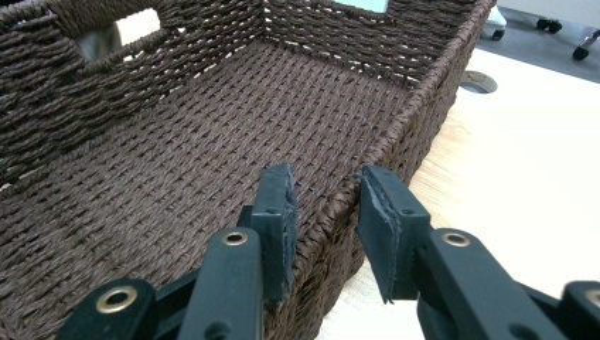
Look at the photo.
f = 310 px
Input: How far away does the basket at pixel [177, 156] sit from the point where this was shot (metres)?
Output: Approximately 0.142 m.
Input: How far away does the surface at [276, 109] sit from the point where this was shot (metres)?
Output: 0.169 m, roughly.
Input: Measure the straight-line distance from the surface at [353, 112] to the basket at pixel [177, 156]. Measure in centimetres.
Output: They're about 9.3 cm apart.
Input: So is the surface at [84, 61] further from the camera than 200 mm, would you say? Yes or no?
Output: No
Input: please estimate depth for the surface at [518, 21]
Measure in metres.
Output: Looks like 1.761 m.
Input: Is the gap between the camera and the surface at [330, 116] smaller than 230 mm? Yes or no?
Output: Yes
